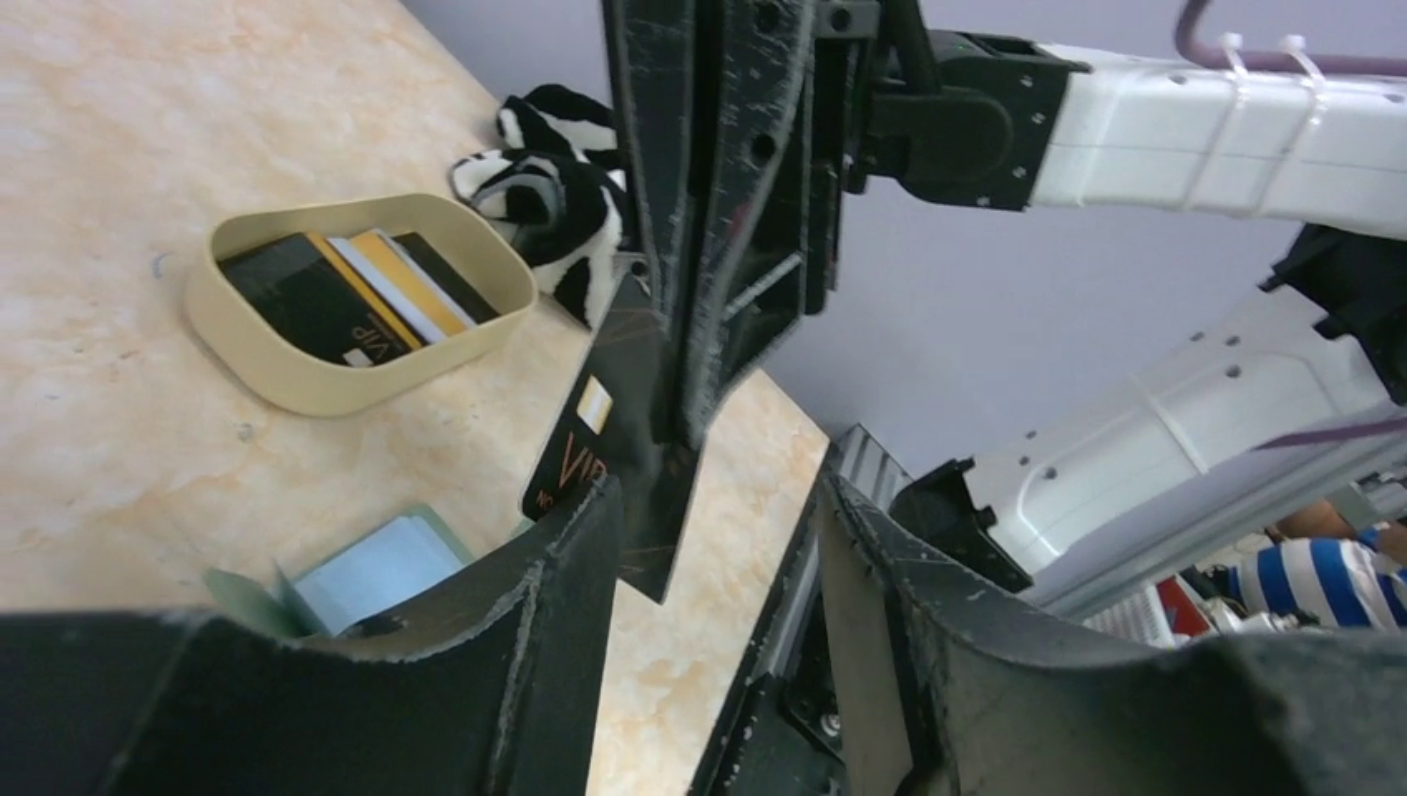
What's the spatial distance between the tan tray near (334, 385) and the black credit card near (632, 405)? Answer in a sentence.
My estimate is 21.5cm.

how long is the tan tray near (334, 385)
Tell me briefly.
around 19.2cm

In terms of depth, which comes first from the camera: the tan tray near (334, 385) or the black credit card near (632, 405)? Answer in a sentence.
It looks like the black credit card is nearer.

